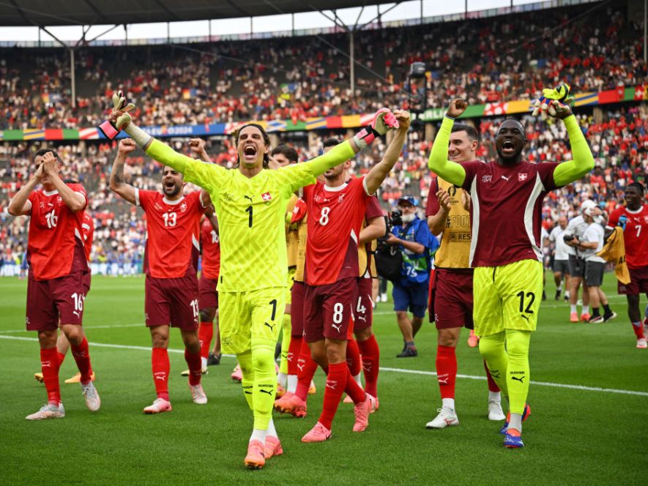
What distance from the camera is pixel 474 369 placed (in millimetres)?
10394

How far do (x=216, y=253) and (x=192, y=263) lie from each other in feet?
7.39

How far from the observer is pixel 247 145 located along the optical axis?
6.11 meters

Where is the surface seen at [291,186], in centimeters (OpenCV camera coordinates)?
(-24, -42, 615)

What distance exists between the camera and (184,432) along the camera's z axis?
6719 millimetres

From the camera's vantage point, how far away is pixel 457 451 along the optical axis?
5.96 m

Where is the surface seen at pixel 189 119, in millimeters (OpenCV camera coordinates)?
(-8692, -7959, 53790)

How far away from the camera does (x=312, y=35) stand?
5375 cm

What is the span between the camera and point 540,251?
646cm

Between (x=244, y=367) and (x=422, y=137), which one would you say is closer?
(x=244, y=367)

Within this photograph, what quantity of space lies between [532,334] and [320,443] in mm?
8308

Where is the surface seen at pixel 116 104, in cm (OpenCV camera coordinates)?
(-151, -101, 607)

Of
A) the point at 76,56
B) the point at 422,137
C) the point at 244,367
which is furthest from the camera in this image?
the point at 76,56

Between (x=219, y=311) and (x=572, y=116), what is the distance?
2971 mm

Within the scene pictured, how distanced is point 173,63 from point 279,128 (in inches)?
468

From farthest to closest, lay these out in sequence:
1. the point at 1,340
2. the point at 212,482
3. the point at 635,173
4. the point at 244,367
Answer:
1. the point at 635,173
2. the point at 1,340
3. the point at 244,367
4. the point at 212,482

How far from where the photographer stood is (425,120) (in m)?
46.3

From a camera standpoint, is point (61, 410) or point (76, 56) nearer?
point (61, 410)

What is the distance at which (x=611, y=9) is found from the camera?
44.3m

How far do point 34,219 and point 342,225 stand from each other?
9.85ft

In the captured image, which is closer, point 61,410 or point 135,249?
point 61,410

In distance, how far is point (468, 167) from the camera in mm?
6535

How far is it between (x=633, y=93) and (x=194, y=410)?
35.7m
